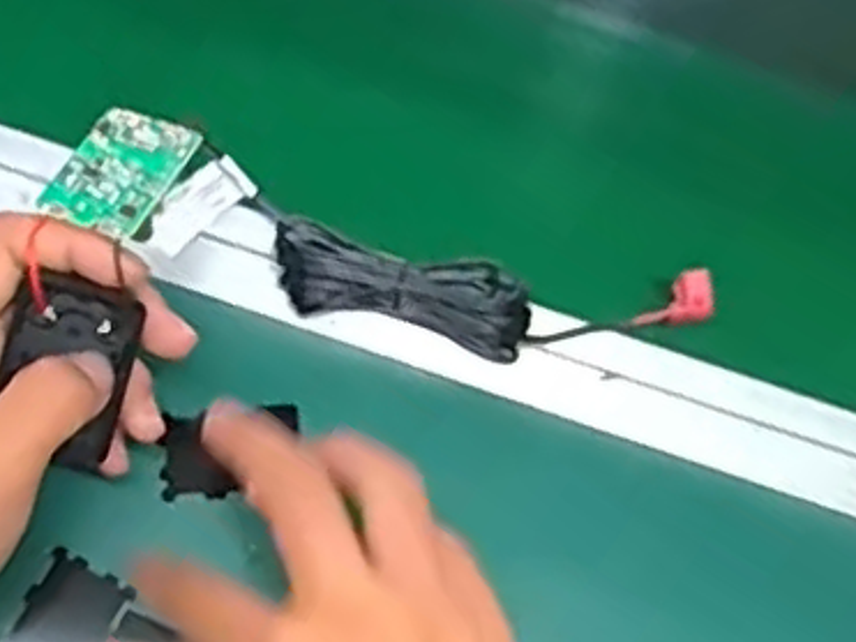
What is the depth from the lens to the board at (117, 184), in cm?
41.5
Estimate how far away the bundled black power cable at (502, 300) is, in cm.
49.7
